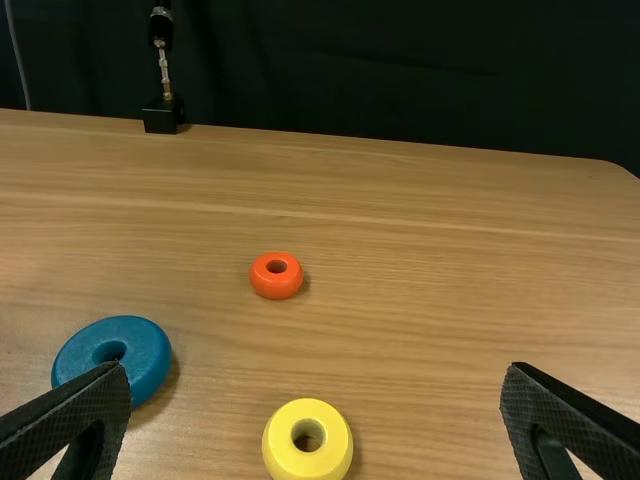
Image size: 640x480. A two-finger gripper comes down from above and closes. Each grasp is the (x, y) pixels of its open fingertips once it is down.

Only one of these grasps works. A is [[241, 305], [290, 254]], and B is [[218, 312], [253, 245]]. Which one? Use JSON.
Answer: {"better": "A", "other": "misses"}

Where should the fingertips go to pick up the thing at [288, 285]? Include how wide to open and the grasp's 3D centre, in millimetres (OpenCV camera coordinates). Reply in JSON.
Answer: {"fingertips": [[237, 281], [314, 282]], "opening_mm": 64, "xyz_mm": [-31, 34, 324]}

